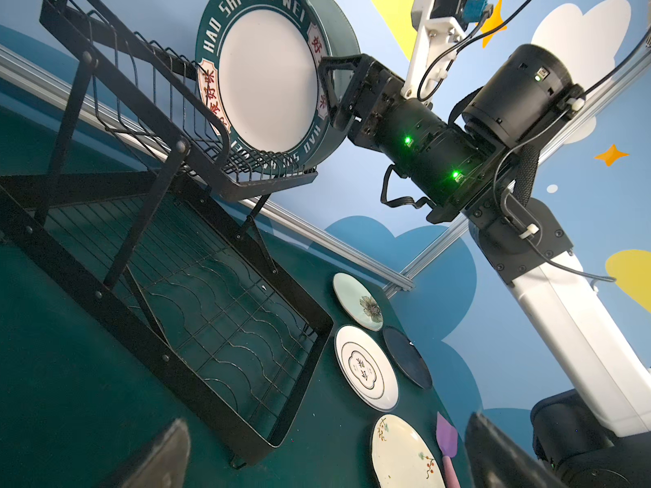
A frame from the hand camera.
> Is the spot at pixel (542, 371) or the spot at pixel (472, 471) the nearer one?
spot at pixel (472, 471)
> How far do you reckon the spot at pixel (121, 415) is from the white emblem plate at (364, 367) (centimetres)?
46.4
